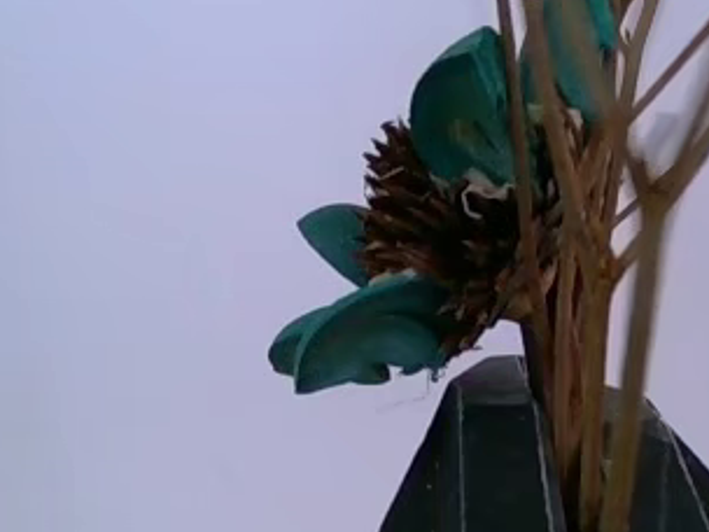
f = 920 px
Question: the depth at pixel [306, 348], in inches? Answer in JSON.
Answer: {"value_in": 3.9}

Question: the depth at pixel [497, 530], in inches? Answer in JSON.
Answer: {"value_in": 2.6}

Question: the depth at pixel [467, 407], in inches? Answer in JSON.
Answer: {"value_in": 3.2}

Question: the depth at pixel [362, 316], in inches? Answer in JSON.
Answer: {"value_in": 3.9}

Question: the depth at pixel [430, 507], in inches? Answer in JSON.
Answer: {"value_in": 2.8}

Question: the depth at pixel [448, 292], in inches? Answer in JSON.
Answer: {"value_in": 3.8}

